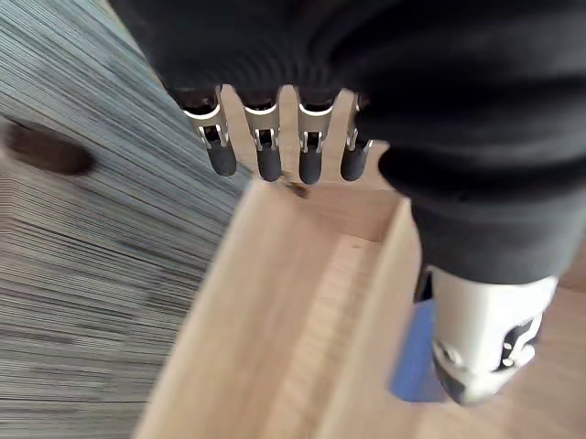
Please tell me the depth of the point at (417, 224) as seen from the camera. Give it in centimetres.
5.3 centimetres.
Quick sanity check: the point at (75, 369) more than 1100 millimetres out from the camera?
No.
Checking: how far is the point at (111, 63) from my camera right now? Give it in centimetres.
51.7 centimetres.
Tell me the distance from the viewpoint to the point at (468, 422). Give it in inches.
21.5 inches.
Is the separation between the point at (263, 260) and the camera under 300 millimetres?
No.
